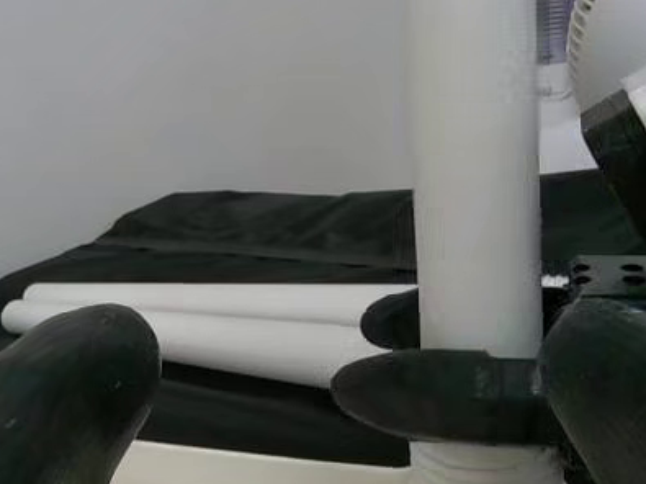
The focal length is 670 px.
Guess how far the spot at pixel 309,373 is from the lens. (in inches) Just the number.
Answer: 14.6
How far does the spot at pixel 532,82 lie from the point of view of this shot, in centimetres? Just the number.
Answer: 20.5
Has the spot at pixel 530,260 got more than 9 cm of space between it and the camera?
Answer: yes
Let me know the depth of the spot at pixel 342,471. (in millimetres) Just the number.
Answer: 271
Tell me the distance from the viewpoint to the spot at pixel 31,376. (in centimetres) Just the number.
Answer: 7.2
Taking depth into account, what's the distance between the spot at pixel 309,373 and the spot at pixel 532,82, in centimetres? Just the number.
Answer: 21.6
